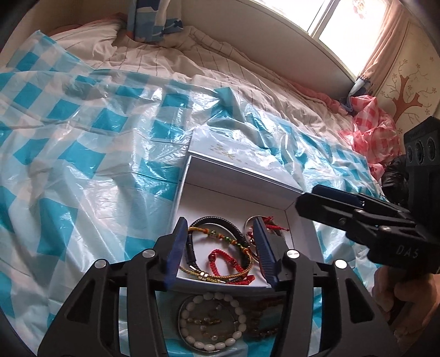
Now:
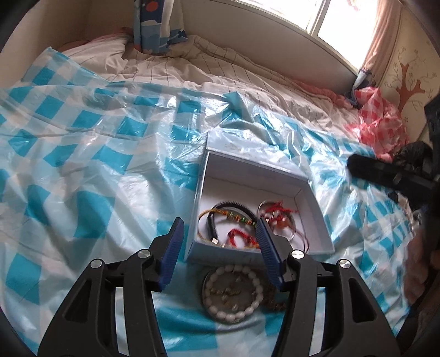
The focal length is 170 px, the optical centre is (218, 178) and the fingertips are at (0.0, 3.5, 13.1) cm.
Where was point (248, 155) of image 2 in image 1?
[236, 159]
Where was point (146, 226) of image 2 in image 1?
[112, 244]
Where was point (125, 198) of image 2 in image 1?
[90, 208]
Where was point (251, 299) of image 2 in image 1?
[233, 329]
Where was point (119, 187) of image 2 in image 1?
[84, 195]
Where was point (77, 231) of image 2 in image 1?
[40, 245]
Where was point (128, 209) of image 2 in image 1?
[91, 224]
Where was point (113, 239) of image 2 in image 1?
[73, 261]
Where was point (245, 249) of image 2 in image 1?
[226, 277]
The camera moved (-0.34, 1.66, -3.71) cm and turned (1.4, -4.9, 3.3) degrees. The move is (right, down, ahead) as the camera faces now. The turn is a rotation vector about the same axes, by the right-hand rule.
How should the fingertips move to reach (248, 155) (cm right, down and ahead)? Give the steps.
Match in image 1: (236, 159)
Lens distortion: small
Corrected for the turn = (236, 159) rotated by (-1.4, 4.9, -3.3) degrees = (250, 162)
Shift in y = 162 - 155 = 7 px, too small to triangulate
Depth by eye ≈ 26.5 cm
Right of the camera = (x - centre x) × depth / focal length = (248 - 218) × 26.5 / 170 = 4.7 cm
Down from the camera = (y - centre y) × depth / focal length = (155 - 178) × 26.5 / 170 = -3.6 cm
Offset = (right, down, depth) - fingertips = (4.7, -3.6, 26.5) - (0.0, 3.5, 13.1) = (4.7, -7.1, 13.4) cm
Between the fingers? no
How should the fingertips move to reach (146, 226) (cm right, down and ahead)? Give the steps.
Match in image 1: (112, 244)
Lens distortion: too large to triangulate
Depth by eye ≈ 15.9 cm
Right of the camera ≈ -7.5 cm
Down from the camera ≈ 4.9 cm
Offset = (right, down, depth) - fingertips = (-7.5, 4.9, 15.9) - (0.0, 3.5, 13.1) = (-7.5, 1.4, 2.8) cm
Between the fingers? no
